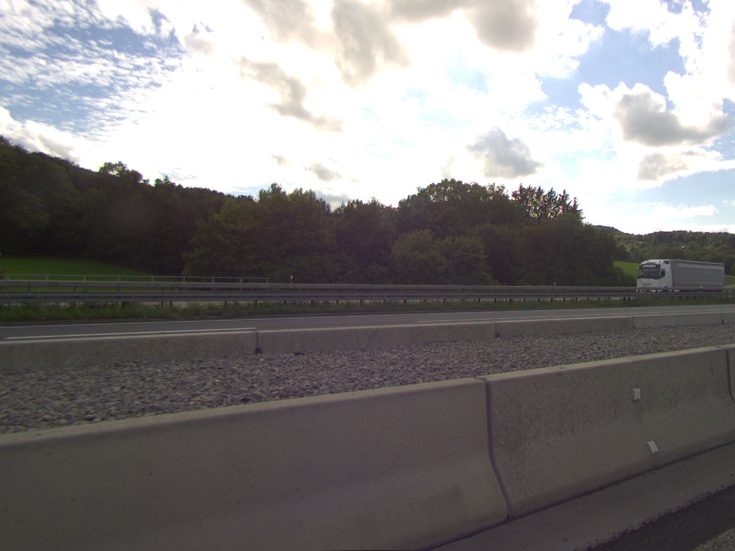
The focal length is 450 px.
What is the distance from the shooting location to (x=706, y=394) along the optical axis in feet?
15.2

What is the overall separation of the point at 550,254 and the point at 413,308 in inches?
1629

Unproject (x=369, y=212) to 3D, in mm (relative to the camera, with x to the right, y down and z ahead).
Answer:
(194, -6040, 45503)

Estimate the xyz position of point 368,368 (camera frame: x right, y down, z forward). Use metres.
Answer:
(0.01, 0.81, 4.10)

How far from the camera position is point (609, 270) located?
205ft

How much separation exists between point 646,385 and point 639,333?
3.74m

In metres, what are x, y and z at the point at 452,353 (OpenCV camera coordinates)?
(0.94, 0.83, 4.97)

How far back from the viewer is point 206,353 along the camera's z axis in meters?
4.53

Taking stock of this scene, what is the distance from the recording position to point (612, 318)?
801 cm

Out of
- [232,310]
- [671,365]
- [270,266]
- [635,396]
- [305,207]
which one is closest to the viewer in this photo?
[635,396]

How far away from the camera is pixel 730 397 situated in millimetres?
4728

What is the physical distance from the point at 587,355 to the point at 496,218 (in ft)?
251

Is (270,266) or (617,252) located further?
(617,252)

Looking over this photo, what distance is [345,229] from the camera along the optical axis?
44033 millimetres

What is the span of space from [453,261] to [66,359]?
46730 mm

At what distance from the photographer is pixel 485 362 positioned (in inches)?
180

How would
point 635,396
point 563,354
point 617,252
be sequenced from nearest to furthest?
point 635,396, point 563,354, point 617,252

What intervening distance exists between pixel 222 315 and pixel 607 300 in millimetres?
26952

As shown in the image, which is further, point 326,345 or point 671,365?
point 326,345

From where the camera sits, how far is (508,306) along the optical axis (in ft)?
87.3

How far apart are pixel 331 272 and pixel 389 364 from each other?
37010 millimetres

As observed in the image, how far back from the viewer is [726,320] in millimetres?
9836

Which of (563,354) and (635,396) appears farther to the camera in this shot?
(563,354)
